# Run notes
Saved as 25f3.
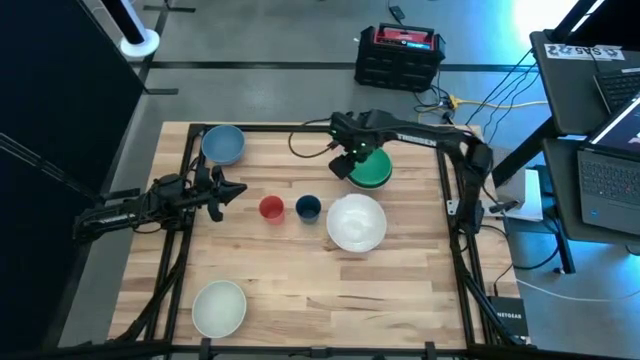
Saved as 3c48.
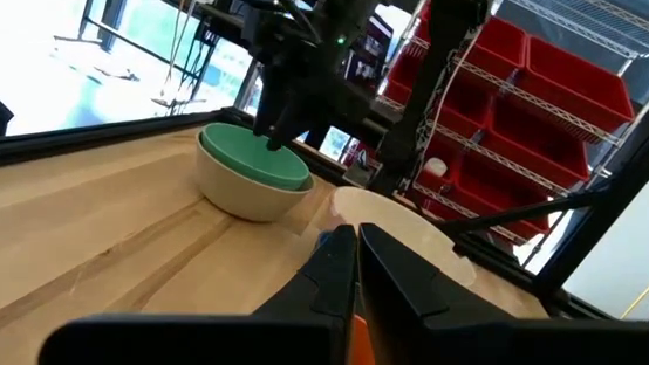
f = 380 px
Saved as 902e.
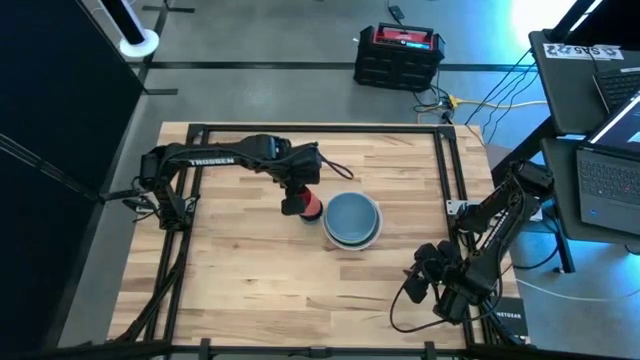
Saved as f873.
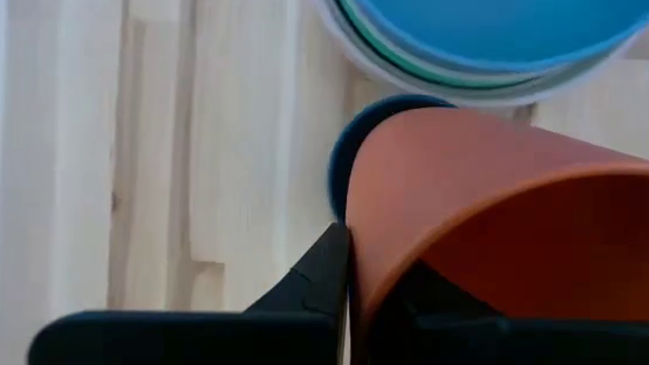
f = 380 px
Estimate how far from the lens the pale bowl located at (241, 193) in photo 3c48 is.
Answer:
1.5 ft
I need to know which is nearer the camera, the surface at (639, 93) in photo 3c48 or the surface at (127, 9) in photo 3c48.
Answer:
The surface at (639, 93) in photo 3c48
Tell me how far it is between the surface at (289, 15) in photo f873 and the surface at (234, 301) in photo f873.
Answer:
0.7 ft
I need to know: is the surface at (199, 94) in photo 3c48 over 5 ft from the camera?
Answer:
Yes
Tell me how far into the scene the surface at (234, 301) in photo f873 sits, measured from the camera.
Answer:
0.9 ft
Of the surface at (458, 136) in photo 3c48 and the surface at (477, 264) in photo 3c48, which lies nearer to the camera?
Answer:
The surface at (477, 264) in photo 3c48
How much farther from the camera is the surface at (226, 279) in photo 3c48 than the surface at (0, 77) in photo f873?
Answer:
0.3 ft
